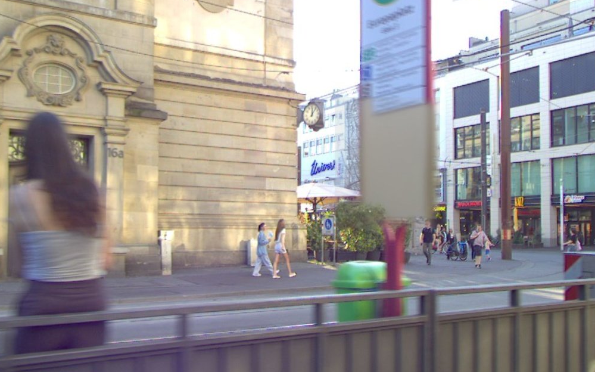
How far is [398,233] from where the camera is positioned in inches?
125

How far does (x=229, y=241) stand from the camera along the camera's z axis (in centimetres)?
2062

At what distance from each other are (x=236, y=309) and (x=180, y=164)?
34.3 ft

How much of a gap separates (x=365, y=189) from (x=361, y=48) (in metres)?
0.78

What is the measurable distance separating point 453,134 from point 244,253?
51.7 meters

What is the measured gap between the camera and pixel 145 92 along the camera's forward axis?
58.5 ft

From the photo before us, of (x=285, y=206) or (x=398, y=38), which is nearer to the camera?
(x=398, y=38)

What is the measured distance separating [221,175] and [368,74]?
58.2ft

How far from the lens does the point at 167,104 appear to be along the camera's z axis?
65.2 ft

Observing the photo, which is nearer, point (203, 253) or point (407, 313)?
point (407, 313)

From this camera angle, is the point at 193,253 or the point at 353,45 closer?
the point at 353,45

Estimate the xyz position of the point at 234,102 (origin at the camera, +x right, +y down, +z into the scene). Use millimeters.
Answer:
(-2319, -2903, 21327)

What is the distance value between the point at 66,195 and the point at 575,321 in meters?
3.82

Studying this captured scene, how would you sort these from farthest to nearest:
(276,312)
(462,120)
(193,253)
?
(462,120) > (193,253) > (276,312)

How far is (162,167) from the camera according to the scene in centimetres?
1959

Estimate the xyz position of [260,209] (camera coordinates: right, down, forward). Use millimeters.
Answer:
(-1408, 838, 21741)

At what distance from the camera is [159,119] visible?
1967 centimetres

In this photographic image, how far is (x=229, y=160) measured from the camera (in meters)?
21.1

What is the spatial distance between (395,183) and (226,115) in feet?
60.5

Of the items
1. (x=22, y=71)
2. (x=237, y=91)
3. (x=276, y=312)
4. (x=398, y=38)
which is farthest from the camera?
(x=237, y=91)

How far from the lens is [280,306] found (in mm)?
10878

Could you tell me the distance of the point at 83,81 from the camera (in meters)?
16.1

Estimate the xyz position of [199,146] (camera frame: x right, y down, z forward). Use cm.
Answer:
(-345, -134, 2043)
